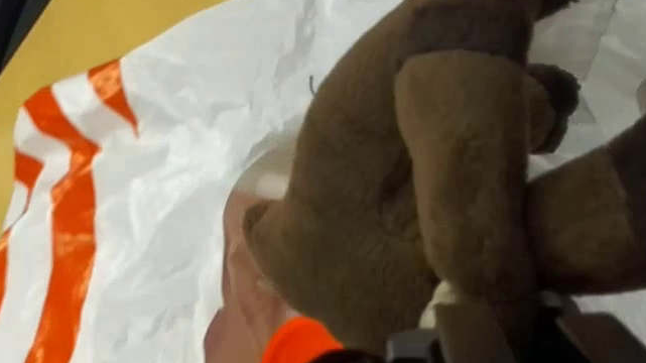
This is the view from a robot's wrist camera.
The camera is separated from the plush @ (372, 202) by 6.4 inches.
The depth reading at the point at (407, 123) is 5.6 inches.
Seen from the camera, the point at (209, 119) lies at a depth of 12.0 inches.
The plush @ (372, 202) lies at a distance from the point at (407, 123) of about 1.0 inches.
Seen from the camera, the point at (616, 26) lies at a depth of 10.9 inches.
